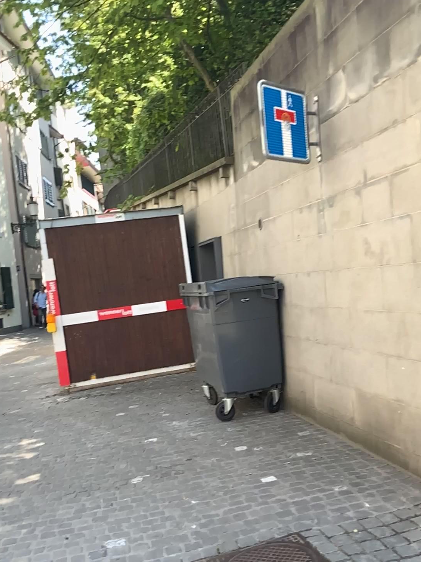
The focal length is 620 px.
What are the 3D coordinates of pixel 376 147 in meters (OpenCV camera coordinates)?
(1.07, -0.86, 4.01)

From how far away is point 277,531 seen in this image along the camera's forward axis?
10.7ft

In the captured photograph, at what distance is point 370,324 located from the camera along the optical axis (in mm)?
4235

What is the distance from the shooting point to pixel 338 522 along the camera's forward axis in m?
3.27

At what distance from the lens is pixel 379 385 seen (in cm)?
416

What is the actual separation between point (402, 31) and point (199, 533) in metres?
3.10

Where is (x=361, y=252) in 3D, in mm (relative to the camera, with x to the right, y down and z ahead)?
(1058, -201, 4307)

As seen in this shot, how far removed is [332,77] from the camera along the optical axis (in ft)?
15.2

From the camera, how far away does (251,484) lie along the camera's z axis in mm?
3990

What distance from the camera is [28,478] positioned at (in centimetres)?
457

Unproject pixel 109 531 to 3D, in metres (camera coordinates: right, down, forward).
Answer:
(-0.58, 1.44, 3.54)

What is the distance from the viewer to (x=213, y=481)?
414 centimetres

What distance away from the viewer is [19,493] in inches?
169
